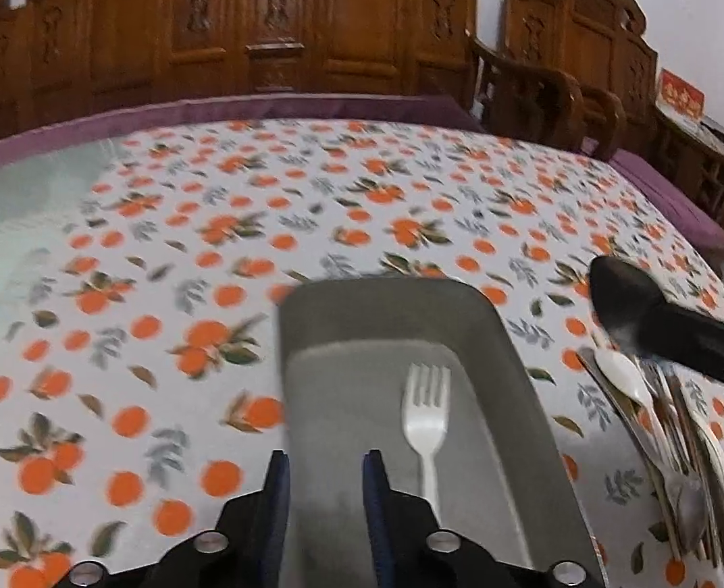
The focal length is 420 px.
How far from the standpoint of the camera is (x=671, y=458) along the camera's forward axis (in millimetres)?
226

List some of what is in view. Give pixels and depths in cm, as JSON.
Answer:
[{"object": "grey rectangular tray", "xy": [525, 414], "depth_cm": 19.4}, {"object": "white fork", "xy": [427, 421], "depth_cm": 22.0}, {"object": "white cloth", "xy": [329, 198], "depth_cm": 40.6}]

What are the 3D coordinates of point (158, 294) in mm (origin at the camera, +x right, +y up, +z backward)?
(-150, 4, -282)

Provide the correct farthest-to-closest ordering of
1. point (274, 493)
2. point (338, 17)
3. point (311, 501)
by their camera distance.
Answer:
point (338, 17) → point (311, 501) → point (274, 493)

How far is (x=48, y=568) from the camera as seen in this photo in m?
0.13

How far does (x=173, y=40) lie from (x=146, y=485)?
48.61 inches

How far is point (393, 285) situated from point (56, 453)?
8.77 inches

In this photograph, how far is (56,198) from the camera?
15.23 inches

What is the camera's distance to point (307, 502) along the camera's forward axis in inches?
7.24

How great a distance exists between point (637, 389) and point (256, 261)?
0.30 m

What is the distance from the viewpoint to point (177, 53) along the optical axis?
98.0 cm

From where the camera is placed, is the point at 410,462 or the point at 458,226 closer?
the point at 410,462

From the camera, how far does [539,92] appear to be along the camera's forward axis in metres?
0.81

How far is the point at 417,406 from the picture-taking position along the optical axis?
0.23 m

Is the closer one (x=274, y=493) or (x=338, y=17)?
(x=274, y=493)

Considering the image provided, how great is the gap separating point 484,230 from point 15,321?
0.43m

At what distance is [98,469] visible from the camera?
0.580 feet

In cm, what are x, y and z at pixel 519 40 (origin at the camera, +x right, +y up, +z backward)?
(52.6, 85.8, -112.1)
